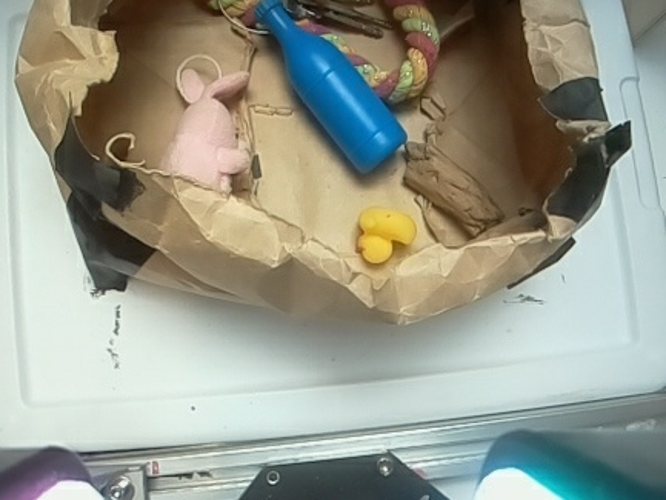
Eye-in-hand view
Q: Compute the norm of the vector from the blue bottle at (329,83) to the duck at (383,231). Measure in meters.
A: about 0.085 meters
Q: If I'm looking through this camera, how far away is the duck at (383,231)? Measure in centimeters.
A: about 28.2 centimeters
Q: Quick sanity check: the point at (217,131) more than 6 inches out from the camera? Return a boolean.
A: true
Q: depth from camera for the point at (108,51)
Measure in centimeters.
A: about 20.9 centimeters
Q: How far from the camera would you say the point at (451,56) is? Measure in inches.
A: about 12.6 inches
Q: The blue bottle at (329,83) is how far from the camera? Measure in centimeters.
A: about 28.4 centimeters
